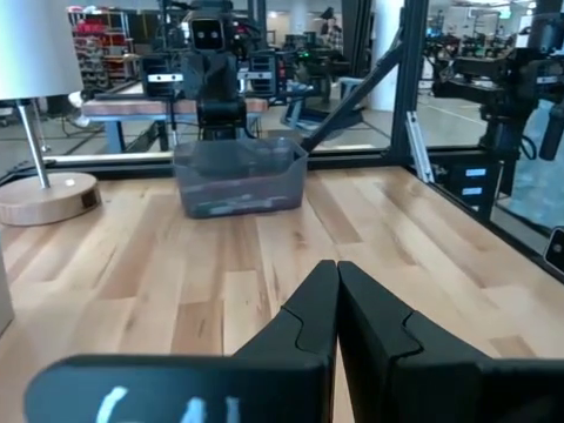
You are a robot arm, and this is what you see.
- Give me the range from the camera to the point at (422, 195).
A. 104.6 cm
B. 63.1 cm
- B.
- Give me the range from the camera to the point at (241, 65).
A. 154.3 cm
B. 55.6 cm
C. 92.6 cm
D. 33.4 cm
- B.
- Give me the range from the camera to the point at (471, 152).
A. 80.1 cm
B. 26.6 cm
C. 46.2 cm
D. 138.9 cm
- A.
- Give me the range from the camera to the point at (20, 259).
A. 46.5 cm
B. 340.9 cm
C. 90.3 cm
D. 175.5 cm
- A.
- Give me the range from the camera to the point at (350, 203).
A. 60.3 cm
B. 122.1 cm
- A.
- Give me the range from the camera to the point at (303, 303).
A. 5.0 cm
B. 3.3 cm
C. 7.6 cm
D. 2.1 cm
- C.
